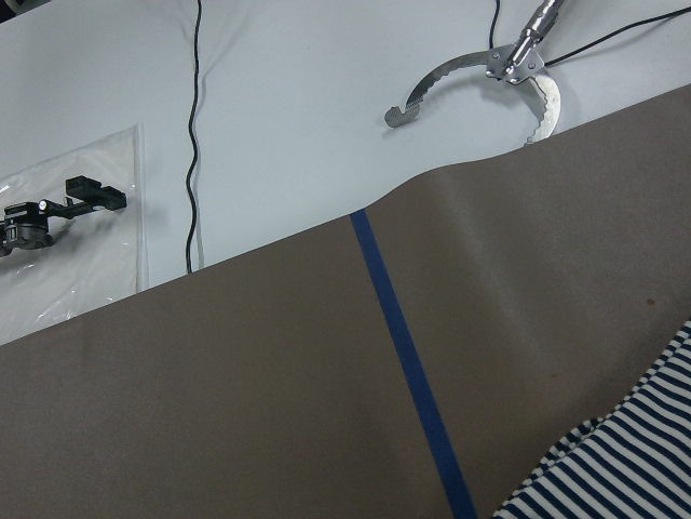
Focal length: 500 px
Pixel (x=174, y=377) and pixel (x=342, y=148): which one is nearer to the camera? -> Pixel (x=174, y=377).
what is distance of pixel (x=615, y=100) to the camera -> Approximately 43.7 cm.
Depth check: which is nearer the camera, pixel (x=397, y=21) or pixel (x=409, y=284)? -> Pixel (x=409, y=284).
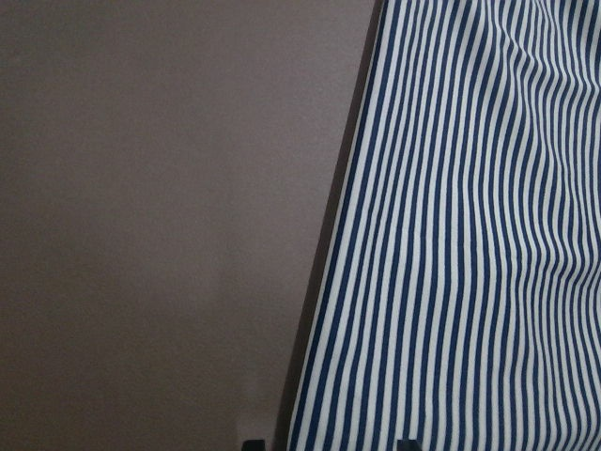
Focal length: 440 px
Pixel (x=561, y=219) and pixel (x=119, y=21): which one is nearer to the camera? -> Pixel (x=119, y=21).
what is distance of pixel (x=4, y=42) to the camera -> Approximately 16.3 cm.
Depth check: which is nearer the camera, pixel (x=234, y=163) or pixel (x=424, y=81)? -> Pixel (x=234, y=163).
